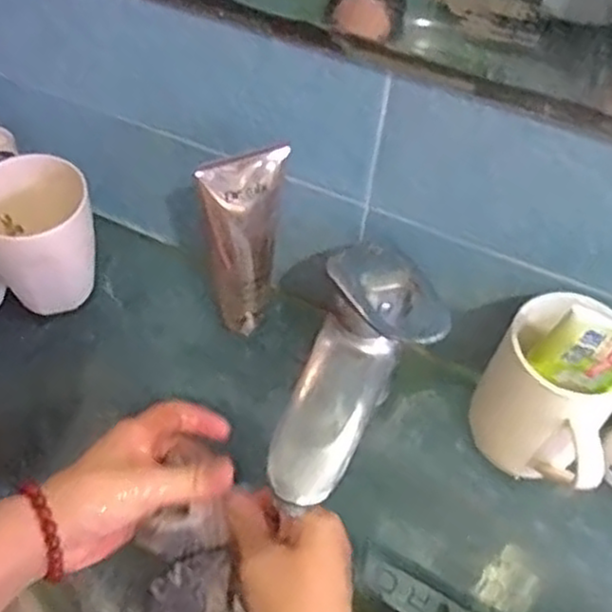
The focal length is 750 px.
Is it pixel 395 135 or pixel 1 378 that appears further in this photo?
pixel 1 378

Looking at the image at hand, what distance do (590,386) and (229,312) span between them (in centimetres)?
25.8

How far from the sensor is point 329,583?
0.429 m

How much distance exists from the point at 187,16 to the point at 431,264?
0.217 m

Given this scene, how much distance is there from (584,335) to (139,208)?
359 millimetres

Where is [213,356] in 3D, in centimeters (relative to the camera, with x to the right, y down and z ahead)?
(-7.1, 3.8, 57.1)

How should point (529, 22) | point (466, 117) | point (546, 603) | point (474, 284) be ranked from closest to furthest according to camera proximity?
1. point (529, 22)
2. point (466, 117)
3. point (474, 284)
4. point (546, 603)

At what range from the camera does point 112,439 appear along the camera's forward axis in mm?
456

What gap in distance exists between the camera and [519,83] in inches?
14.39

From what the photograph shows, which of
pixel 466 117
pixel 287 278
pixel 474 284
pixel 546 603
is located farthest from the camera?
pixel 546 603

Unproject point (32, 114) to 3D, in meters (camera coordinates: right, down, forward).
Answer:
(-0.208, -0.146, 0.551)

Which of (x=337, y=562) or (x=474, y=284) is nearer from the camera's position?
(x=337, y=562)

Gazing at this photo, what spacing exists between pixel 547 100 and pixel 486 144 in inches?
1.87

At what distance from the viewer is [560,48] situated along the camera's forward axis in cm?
34.5

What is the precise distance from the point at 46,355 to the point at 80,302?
0.157 feet

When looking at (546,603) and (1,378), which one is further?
(546,603)

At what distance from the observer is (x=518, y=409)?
47.2 centimetres

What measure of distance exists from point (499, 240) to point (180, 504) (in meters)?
0.247

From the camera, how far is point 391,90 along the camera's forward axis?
0.405m

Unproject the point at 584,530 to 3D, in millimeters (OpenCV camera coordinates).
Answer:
(177, 143, 498)

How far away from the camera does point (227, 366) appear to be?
22.51 inches

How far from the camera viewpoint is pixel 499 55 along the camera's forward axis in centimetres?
35.8

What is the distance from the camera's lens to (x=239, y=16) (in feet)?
1.332
